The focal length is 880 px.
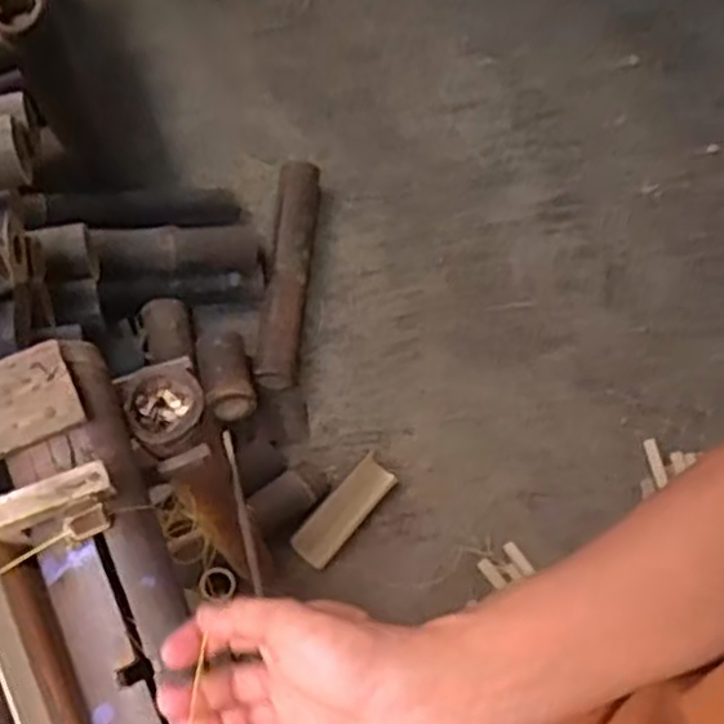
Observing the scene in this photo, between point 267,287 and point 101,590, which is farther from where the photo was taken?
point 267,287

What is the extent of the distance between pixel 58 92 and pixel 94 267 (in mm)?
334

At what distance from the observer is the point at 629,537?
16.19 inches

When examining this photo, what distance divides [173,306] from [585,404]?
0.759 meters

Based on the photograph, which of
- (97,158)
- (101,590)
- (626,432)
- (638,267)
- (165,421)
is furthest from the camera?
(638,267)

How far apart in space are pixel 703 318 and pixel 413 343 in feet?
1.930

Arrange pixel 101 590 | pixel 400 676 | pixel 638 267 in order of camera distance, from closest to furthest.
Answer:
pixel 400 676 < pixel 101 590 < pixel 638 267

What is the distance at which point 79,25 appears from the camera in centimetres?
157.3

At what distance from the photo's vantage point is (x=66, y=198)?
149.2cm

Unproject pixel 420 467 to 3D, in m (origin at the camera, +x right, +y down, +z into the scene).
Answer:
(0.100, 0.188, 1.541)

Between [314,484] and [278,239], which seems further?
[278,239]

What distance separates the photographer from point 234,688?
1.435 ft

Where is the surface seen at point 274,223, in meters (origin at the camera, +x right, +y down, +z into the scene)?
(-0.166, -0.248, 1.669)

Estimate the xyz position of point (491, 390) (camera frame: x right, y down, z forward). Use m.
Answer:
(0.231, 0.057, 1.634)

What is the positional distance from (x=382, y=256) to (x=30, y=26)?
2.380 ft

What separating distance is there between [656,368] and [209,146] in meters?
0.948

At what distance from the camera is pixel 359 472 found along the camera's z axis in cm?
152.0

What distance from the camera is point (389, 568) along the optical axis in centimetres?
143.4

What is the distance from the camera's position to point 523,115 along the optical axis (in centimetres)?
194.7

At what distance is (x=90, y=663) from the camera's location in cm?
47.5

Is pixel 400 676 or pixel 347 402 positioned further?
pixel 347 402

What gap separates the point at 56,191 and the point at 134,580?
1.136 m

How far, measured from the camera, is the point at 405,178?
1772 mm
